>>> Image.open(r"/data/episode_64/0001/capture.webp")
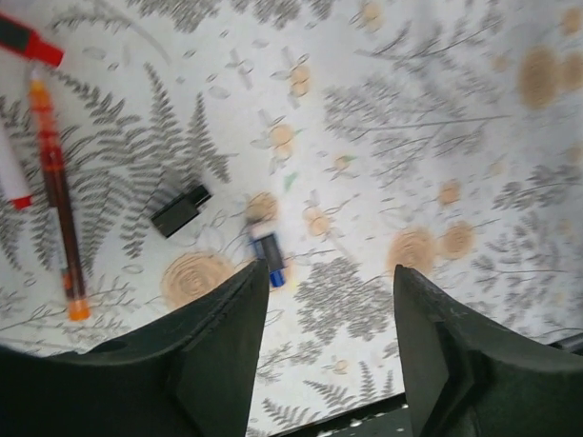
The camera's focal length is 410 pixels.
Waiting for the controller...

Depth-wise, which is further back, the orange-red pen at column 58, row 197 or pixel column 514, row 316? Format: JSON {"estimate": "pixel column 514, row 316"}
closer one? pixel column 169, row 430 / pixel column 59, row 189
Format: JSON {"estimate": "pixel column 169, row 430"}
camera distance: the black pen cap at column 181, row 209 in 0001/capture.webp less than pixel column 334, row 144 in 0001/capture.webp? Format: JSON {"estimate": true}
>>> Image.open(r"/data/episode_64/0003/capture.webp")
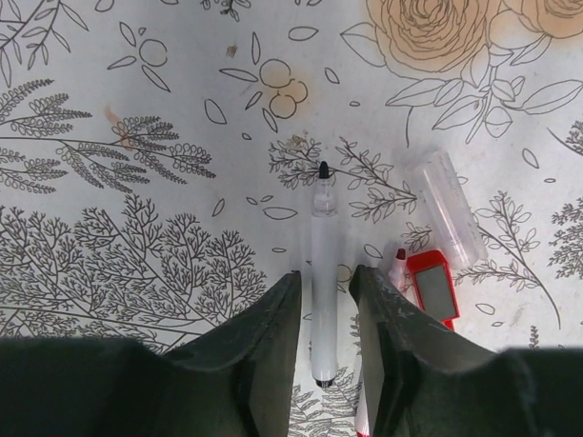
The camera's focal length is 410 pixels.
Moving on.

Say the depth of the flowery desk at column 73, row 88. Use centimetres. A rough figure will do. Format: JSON {"estimate_cm": 13}
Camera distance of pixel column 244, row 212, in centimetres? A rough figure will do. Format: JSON {"estimate_cm": 14}
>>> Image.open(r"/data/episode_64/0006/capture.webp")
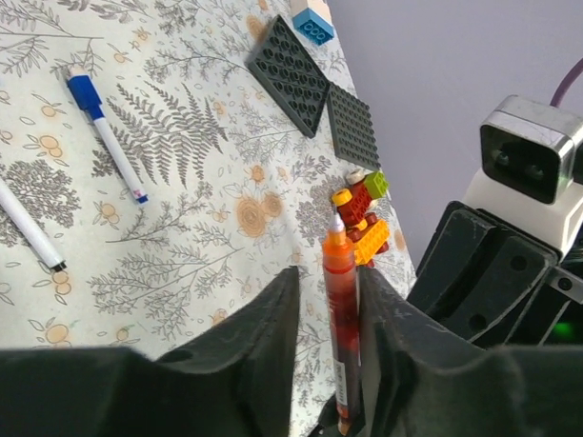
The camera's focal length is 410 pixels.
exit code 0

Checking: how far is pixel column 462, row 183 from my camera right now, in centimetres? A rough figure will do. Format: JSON {"estimate_cm": 71}
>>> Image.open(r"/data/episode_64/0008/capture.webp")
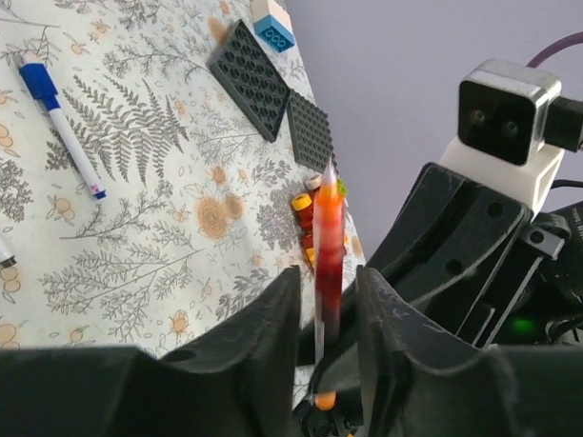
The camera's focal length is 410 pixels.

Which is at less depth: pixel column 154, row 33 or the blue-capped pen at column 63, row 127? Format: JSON {"estimate": "blue-capped pen at column 63, row 127"}
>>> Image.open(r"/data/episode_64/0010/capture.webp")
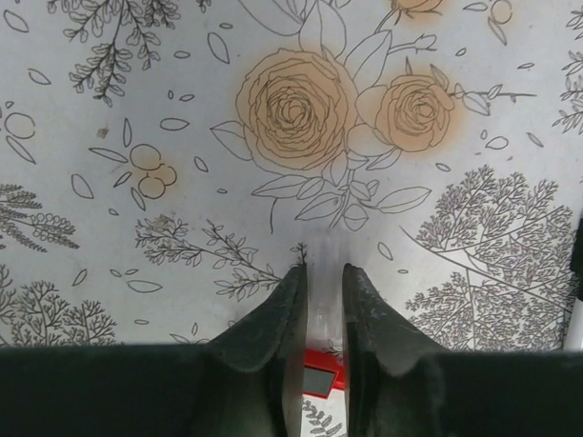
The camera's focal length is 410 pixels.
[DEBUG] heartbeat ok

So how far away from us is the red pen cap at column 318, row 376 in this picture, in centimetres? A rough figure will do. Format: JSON {"estimate_cm": 15}
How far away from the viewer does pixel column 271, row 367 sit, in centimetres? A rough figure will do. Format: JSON {"estimate_cm": 6}
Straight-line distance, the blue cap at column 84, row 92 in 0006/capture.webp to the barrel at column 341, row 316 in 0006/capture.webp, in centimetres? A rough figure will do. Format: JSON {"estimate_cm": 28}
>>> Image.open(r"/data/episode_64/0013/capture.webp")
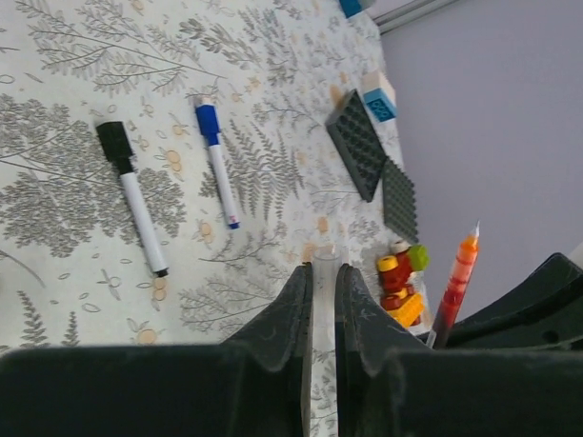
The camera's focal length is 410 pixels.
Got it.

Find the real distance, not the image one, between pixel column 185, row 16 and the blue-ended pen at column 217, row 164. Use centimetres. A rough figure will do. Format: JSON {"estimate_cm": 13}
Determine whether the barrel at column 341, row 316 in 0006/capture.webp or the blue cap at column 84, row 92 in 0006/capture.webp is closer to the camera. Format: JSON {"estimate": "barrel"}
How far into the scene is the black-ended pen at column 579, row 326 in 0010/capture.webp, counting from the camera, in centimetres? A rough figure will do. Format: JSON {"estimate_cm": 15}
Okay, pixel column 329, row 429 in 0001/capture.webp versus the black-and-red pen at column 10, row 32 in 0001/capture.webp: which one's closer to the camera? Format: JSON {"estimate": "black-and-red pen at column 10, row 32 in 0001/capture.webp"}
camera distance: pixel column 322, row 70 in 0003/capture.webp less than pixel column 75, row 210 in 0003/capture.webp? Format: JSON {"estimate": true}
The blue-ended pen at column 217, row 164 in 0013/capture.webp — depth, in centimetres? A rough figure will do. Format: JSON {"estimate_cm": 35}
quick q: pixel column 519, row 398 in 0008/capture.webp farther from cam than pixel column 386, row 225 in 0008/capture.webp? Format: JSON {"estimate": false}
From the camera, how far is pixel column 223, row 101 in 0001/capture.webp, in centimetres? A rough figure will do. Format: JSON {"estimate_cm": 23}
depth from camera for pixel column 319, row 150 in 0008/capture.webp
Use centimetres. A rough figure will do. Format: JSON {"estimate_cm": 69}
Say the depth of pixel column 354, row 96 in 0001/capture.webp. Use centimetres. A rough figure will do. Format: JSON {"estimate_cm": 25}
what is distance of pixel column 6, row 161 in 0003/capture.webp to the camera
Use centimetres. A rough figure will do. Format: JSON {"estimate_cm": 14}
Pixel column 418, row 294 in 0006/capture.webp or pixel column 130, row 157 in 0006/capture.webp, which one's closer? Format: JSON {"estimate": "pixel column 418, row 294 in 0006/capture.webp"}
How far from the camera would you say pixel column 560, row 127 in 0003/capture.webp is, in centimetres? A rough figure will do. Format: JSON {"estimate_cm": 13}
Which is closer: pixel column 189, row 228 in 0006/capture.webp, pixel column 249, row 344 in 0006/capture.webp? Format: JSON {"estimate": "pixel column 249, row 344 in 0006/capture.webp"}
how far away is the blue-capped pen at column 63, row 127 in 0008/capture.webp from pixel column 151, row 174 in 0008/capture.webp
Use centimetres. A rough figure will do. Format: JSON {"estimate_cm": 9}
